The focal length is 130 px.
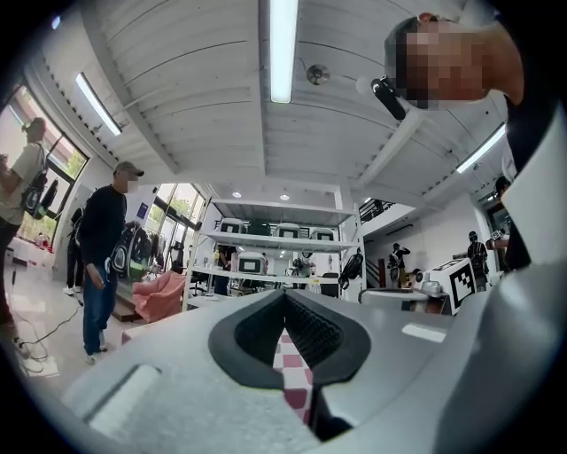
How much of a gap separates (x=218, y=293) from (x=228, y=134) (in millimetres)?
2818

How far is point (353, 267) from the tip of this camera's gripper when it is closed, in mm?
1493

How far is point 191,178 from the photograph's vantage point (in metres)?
2.39

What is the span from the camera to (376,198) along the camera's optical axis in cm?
253.7

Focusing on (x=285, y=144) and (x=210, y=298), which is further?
(x=285, y=144)

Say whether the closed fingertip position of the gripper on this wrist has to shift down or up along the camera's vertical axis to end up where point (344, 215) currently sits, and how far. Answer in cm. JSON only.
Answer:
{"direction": "up", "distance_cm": 19.5}

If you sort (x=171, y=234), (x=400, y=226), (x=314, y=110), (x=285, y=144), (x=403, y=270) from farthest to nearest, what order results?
(x=171, y=234) > (x=400, y=226) > (x=403, y=270) > (x=285, y=144) > (x=314, y=110)

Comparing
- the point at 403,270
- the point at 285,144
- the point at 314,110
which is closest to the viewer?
the point at 314,110

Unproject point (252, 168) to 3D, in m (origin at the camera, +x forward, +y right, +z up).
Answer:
(2.420, -0.583, 1.086)

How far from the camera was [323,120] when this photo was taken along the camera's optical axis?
146.8 cm

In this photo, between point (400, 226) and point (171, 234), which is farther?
point (171, 234)

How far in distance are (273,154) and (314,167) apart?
0.78 metres

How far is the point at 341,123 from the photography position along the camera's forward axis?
147.3cm

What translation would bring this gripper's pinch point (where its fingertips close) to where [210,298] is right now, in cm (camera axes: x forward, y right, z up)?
(127.1, -87.5, -82.5)

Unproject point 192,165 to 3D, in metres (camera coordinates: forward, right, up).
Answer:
(2.336, -1.861, 1.248)

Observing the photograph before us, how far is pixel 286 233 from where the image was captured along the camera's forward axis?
1643 mm

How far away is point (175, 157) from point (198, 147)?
2.172 feet

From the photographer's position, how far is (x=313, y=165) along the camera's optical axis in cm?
230.1

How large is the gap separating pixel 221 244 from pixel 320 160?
2177 mm

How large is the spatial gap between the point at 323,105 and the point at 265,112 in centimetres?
74.6

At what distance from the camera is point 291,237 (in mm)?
1640

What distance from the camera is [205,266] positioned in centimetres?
134.5

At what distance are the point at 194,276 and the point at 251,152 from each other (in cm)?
287.9

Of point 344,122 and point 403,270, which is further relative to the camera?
point 403,270

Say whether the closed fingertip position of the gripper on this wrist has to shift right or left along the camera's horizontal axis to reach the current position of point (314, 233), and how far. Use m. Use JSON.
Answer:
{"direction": "right", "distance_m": 0.416}

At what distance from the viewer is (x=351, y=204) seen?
2204 millimetres

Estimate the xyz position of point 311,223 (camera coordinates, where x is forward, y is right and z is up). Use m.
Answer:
(2.103, 0.460, 0.039)
